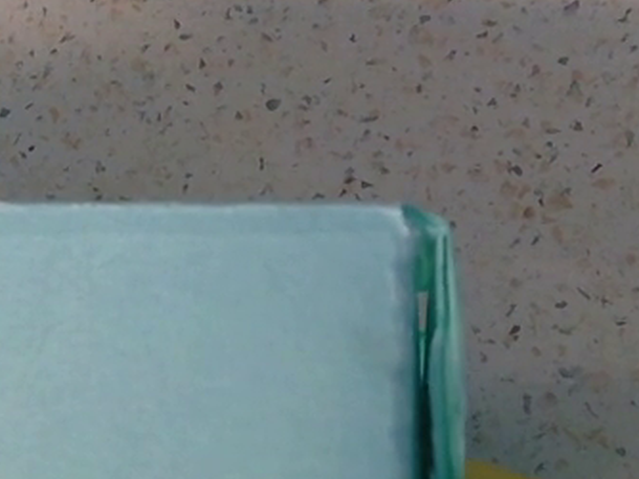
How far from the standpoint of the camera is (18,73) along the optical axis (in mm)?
205

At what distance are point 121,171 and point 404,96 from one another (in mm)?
71

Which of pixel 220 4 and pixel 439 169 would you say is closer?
pixel 439 169

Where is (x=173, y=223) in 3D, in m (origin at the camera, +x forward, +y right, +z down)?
(0.064, -0.012, -0.001)

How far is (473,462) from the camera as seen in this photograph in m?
0.091

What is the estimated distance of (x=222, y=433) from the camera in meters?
0.057

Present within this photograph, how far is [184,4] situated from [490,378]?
0.120 metres

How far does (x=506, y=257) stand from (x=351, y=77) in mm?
56

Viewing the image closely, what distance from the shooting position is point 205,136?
0.182m

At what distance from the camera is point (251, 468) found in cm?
5.6

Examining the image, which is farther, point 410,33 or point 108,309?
point 410,33

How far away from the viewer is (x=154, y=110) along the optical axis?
0.189 m

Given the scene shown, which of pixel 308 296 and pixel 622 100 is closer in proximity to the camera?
pixel 308 296

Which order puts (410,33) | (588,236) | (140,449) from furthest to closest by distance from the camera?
(410,33), (588,236), (140,449)

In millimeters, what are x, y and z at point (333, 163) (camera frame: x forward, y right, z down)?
(170, 4, -17)

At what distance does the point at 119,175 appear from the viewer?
187 millimetres

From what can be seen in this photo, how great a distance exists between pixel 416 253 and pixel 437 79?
113 millimetres

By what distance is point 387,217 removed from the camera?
6.3 centimetres

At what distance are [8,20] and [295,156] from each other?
0.313 ft

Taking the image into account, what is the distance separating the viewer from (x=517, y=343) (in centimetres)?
14.8

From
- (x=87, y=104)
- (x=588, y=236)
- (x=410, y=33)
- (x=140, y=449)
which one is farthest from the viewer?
(x=87, y=104)

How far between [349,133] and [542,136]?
0.043m

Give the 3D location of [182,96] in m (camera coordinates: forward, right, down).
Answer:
(0.187, -0.033, -0.035)
